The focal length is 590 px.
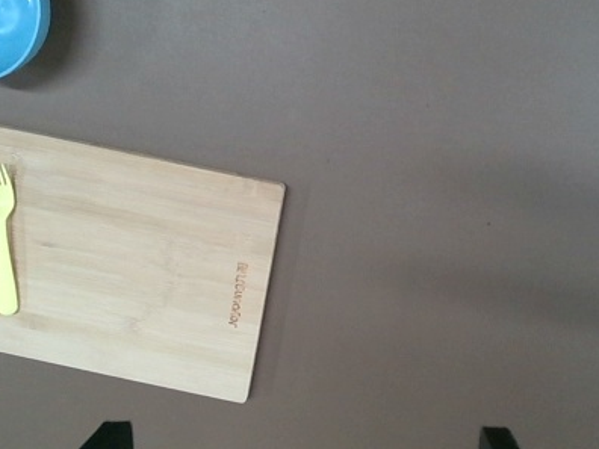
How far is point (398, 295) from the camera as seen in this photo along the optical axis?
1.925ft

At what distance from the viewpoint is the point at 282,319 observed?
60.5cm

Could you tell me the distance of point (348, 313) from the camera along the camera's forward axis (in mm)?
597

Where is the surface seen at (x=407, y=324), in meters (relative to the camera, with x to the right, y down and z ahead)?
(0.111, 0.103, 0.593)

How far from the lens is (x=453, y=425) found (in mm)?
615

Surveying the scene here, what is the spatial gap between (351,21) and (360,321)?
0.953 ft

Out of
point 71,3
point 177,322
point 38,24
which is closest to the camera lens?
point 38,24

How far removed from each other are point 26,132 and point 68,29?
0.346 ft

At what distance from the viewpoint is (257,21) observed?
539mm

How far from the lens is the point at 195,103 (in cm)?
56.3

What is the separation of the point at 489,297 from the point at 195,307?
0.296 meters

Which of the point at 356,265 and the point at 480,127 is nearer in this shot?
the point at 480,127

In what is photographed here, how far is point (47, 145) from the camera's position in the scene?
57.8 cm

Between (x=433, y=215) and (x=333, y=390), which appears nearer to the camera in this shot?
(x=433, y=215)

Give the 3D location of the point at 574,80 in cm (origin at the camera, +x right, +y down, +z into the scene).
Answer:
(25.2, -13.2, 52.1)

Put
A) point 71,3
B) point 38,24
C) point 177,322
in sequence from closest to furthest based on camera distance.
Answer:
point 38,24 < point 71,3 < point 177,322

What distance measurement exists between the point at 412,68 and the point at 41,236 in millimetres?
396

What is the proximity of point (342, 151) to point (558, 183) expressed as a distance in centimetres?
20.9

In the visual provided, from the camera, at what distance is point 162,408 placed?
2.116 feet

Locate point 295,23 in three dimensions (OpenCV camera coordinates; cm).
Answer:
(-0.3, -18.2, 53.6)

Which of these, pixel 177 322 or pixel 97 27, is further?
pixel 177 322

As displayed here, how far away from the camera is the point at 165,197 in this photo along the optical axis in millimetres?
575

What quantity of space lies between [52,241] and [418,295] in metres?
0.369
